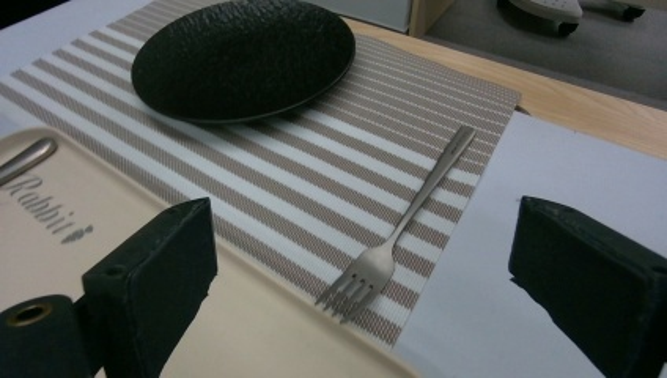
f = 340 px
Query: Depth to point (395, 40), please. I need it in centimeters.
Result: Approximately 38.8 cm.
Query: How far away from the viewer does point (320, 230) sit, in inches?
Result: Depth: 8.8 in.
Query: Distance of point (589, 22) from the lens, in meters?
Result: Close to 1.467 m.
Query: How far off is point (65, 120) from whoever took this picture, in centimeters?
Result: Point (65, 120) sits about 30.1 cm away.
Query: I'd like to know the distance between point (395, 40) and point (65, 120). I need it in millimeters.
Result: About 339 mm apart.
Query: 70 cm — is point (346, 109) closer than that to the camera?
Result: yes
